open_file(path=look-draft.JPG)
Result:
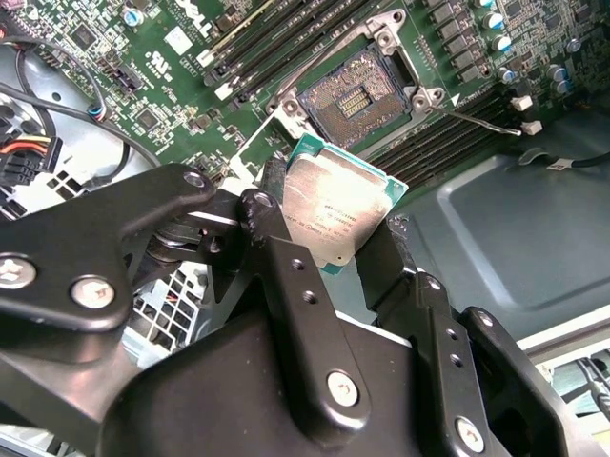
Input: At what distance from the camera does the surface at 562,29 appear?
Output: 228 millimetres
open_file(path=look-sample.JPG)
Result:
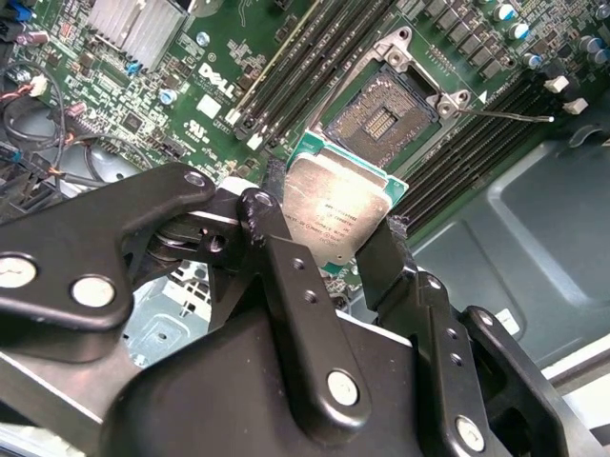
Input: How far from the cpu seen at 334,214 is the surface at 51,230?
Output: 96 millimetres
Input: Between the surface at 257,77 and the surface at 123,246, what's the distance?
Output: 197 millimetres
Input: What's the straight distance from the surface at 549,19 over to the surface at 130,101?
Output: 270 millimetres
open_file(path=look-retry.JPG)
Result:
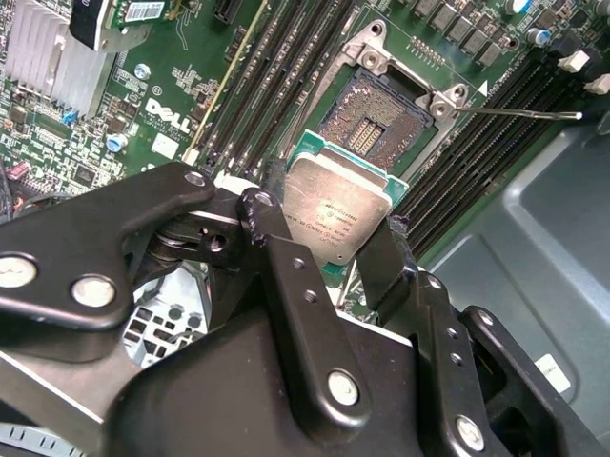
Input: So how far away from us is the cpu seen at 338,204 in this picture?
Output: 143 millimetres
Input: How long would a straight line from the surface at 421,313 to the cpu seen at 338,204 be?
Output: 54 millimetres
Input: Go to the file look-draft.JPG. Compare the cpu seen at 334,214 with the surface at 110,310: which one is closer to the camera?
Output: the surface at 110,310
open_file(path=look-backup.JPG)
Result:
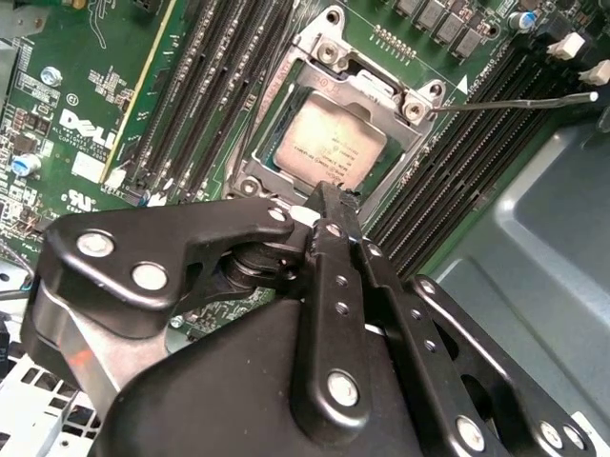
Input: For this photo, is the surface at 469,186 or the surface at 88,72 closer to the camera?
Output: the surface at 88,72
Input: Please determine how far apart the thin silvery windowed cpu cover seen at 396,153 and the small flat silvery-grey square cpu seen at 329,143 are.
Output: 34 millimetres
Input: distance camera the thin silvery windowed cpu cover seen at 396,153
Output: 182 millimetres
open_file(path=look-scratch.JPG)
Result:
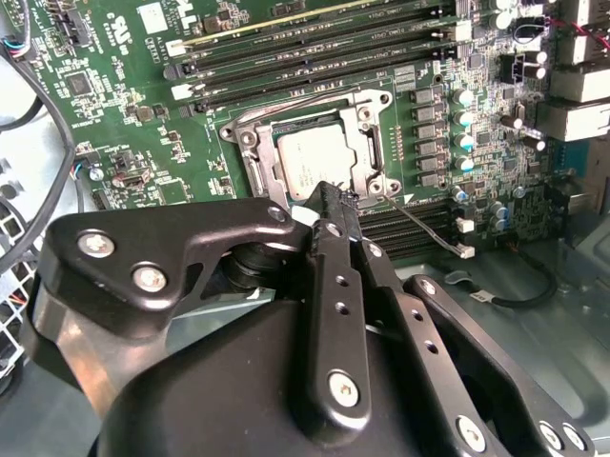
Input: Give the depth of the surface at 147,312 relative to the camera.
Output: 68 millimetres
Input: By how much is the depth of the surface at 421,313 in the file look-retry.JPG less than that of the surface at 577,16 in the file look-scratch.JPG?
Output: 88 millimetres
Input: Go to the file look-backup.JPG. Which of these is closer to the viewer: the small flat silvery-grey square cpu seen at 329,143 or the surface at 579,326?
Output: the surface at 579,326
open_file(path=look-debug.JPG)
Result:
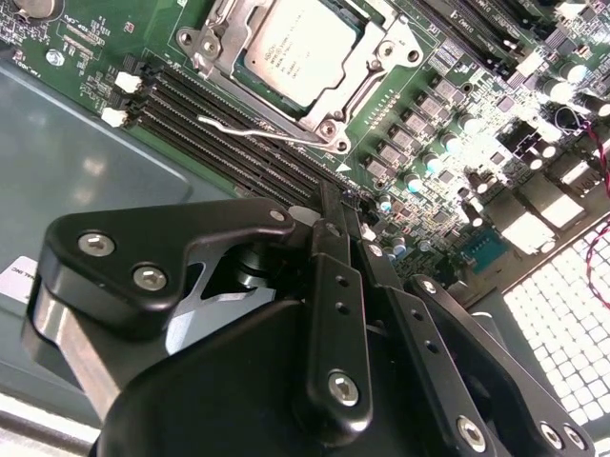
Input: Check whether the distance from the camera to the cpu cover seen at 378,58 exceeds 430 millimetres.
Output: no
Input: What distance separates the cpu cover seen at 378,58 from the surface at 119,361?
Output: 166 millimetres
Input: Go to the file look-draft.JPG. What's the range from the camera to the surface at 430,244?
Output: 252 millimetres
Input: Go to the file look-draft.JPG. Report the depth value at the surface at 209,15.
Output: 224 millimetres
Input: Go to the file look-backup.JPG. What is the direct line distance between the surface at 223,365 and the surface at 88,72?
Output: 158 millimetres
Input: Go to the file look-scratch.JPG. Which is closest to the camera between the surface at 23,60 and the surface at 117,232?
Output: the surface at 117,232
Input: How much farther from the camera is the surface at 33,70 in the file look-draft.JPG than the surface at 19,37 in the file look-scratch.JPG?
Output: 63 millimetres
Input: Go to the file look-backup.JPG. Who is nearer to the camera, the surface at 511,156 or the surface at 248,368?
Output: the surface at 248,368
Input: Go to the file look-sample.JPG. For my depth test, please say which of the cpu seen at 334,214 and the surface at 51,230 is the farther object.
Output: the cpu seen at 334,214
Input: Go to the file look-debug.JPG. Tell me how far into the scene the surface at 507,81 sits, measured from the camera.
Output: 165 millimetres
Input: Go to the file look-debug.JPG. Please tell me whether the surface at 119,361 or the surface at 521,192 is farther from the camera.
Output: the surface at 521,192
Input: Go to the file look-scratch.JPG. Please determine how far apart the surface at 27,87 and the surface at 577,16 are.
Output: 304 millimetres
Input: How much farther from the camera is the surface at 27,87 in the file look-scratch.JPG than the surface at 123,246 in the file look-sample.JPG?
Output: 140 millimetres
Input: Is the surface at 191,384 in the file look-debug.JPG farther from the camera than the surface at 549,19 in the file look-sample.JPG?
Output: no
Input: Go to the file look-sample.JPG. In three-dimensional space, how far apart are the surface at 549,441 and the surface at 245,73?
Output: 238 millimetres
